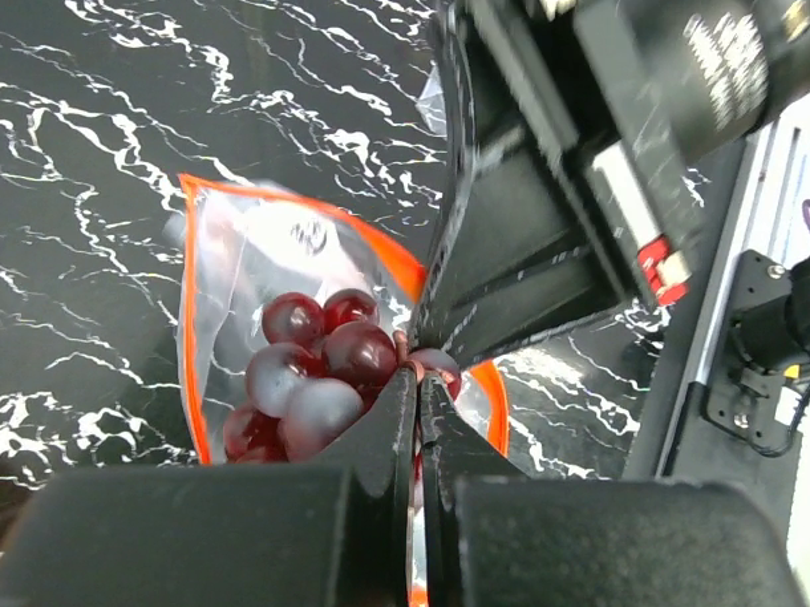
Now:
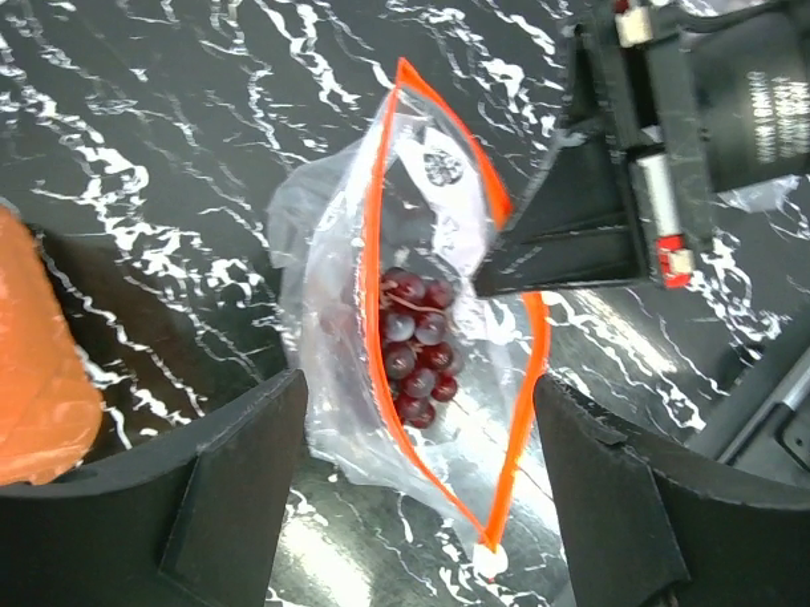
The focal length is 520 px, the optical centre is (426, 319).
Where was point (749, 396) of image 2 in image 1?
[665, 384]
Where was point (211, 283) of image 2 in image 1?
[83, 444]
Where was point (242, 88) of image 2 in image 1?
[67, 215]
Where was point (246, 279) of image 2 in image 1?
[126, 427]
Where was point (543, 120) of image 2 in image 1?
[402, 177]
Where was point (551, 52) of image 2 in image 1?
[389, 113]
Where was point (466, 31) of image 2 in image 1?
[299, 109]
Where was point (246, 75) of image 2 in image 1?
[69, 200]
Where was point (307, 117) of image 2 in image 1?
[152, 230]
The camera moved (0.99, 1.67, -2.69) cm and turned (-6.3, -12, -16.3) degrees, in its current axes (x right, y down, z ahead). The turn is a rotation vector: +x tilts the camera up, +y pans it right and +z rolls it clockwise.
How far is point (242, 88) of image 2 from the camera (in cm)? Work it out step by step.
In image 1: (67, 215)
Lens distortion: small
Without the rotation = (67, 215) rotated by (6.3, 12, 16.3) degrees = (245, 92)
Shift in y = 92 - 88 = 4 px, too small to triangulate
Depth ~ 46.1 cm
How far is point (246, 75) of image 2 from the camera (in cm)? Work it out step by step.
In image 1: (69, 200)
Lens distortion: small
Without the rotation = (69, 200) rotated by (6.3, 12, 16.3) degrees = (250, 79)
Shift in x = 250 - 246 = 4 px, too small to triangulate
Depth ~ 46.4 cm
